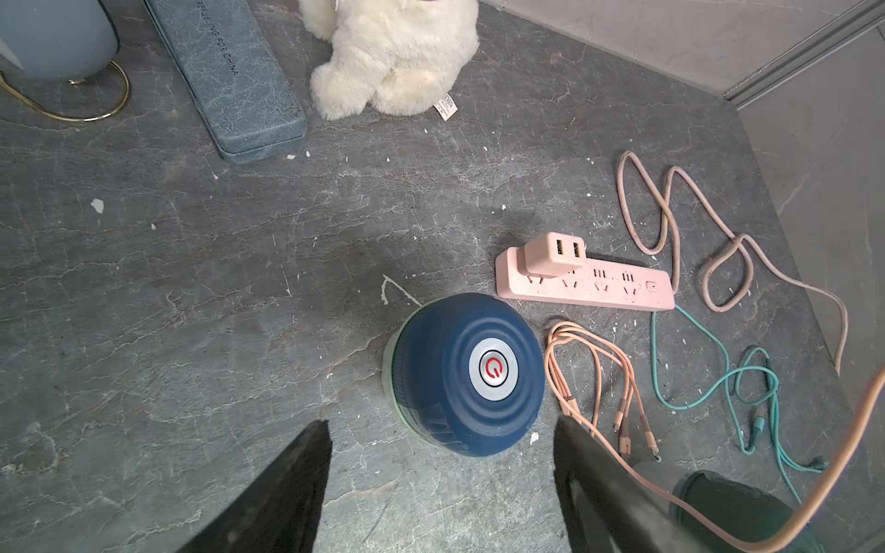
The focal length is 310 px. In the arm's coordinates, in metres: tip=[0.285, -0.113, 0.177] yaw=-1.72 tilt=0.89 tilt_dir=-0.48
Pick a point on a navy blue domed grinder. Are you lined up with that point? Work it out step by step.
Navy blue domed grinder: at (462, 377)
Spot straight below the gripper: (363, 407)
Error right in the image ≈ 0.031 m
Error up in the image ≈ 0.018 m
Image right, in the arm's axes = (cos(yaw), sin(yaw)) = (cos(-1.72), sin(-1.72)) = (-0.149, -0.989)
Image up, in the arm's axes = (-sin(yaw), cos(yaw)) = (0.989, -0.149)
Move = error right × image right + error up × image up = 0.031 × (-0.149, -0.989) + 0.018 × (0.989, -0.149) = (0.013, -0.033) m
New position = tip + move = (0.285, -0.113) + (0.013, -0.033) = (0.298, -0.146) m
Length of the move = √(0.013² + (-0.033)²) = 0.035 m
Lined up (within 0.02 m)? 0.035 ≥ 0.02, so no
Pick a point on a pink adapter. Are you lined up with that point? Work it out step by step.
Pink adapter: at (542, 271)
Spot straight below the gripper: (363, 407)
Error right in the image ≈ 0.140 m
Error up in the image ≈ 0.104 m
Image right, in the arm's axes = (cos(yaw), sin(yaw)) = (cos(-1.72), sin(-1.72)) = (-0.149, -0.989)
Image up, in the arm's axes = (-sin(yaw), cos(yaw)) = (0.989, -0.149)
Move = error right × image right + error up × image up = 0.140 × (-0.149, -0.989) + 0.104 × (0.989, -0.149) = (0.082, -0.154) m
New position = tip + move = (0.285, -0.113) + (0.082, -0.154) = (0.367, -0.267) m
Length of the move = √(0.082² + (-0.154)²) = 0.174 m
Lined up (within 0.02 m)? 0.174 ≥ 0.02, so no
